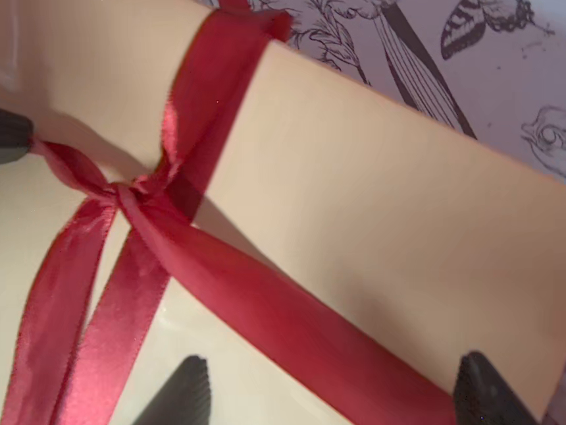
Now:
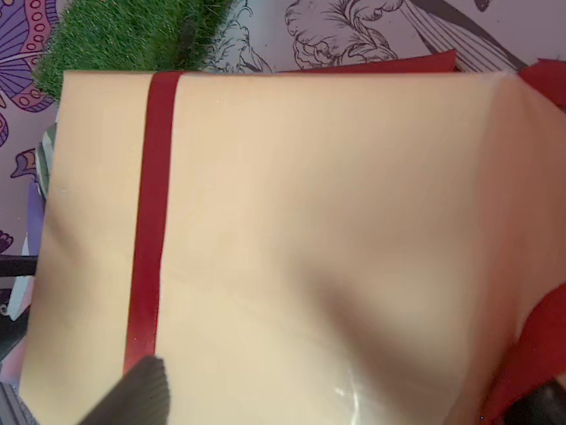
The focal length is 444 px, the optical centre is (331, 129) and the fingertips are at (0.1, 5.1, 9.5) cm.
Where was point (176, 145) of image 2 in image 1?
[246, 106]
